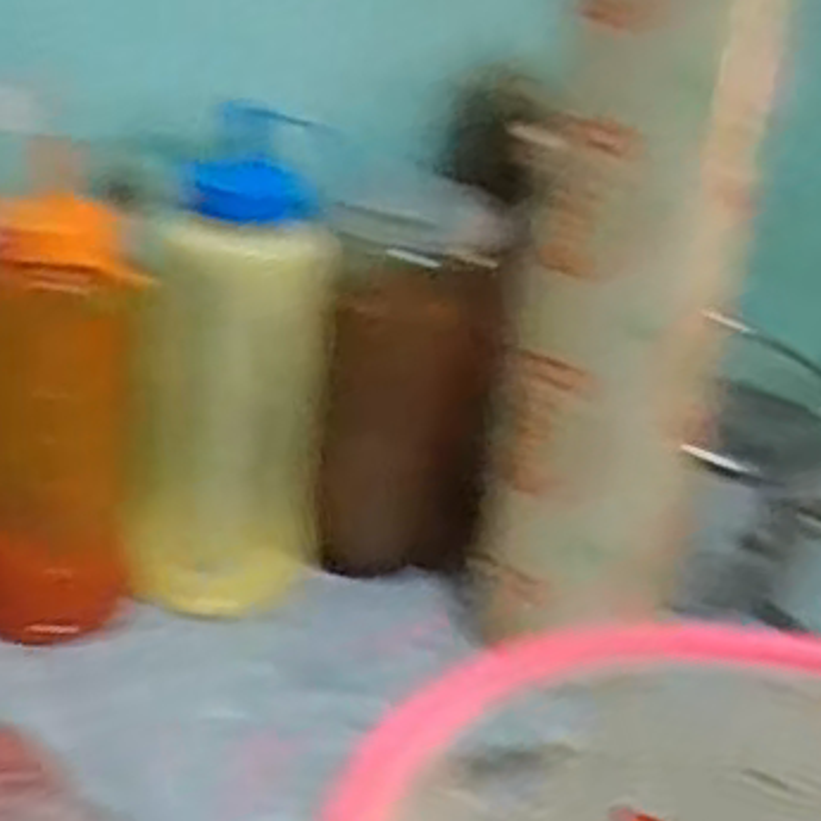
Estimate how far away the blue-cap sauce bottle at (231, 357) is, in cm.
71.8
